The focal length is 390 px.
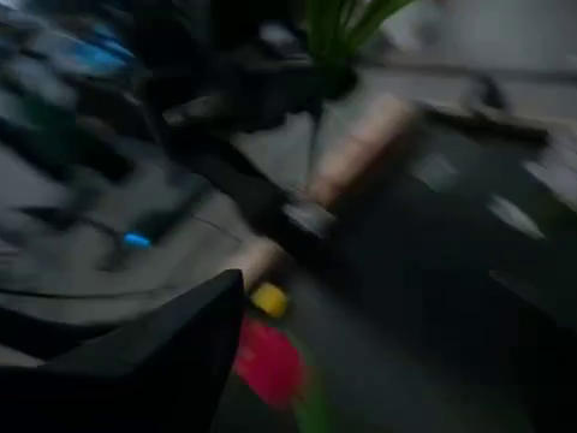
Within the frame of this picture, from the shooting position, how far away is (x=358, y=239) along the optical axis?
2.227 feet

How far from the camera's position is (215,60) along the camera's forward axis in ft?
1.077

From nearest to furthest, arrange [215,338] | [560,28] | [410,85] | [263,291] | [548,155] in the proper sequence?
1. [215,338]
2. [548,155]
3. [263,291]
4. [560,28]
5. [410,85]

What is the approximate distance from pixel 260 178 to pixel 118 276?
11.019ft

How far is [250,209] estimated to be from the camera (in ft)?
2.149

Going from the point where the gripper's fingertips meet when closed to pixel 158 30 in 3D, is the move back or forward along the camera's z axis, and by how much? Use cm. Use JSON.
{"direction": "forward", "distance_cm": 23.9}

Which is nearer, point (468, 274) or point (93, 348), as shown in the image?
point (93, 348)

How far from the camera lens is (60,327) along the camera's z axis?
1.996 feet

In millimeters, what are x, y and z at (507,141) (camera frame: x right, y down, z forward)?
(352, -121, 593)

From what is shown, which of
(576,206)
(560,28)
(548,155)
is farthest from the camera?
(560,28)

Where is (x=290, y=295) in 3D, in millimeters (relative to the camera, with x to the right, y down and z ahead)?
(5, 141, 703)

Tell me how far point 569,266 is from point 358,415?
1.012ft

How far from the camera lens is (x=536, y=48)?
193.2cm

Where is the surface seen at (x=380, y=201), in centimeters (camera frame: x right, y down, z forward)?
(16.9, -2.7, 70.3)

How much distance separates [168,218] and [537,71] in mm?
1878

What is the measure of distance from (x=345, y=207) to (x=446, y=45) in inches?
90.87

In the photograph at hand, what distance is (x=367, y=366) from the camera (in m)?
0.512

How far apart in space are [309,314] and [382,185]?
277 mm

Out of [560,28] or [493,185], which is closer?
[493,185]

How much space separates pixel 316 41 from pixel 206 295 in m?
0.294

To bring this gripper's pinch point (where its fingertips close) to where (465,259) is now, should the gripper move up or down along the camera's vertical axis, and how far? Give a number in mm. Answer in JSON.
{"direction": "down", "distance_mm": 40}

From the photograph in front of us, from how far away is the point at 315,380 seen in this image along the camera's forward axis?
0.551m

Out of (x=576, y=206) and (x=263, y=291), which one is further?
(x=263, y=291)

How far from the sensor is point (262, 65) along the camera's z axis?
0.295 meters

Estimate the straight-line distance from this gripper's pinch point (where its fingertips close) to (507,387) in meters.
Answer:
0.382

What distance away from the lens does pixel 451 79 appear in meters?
2.232

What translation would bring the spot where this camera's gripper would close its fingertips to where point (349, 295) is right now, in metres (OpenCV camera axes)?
(0.075, 0.106, 0.505)
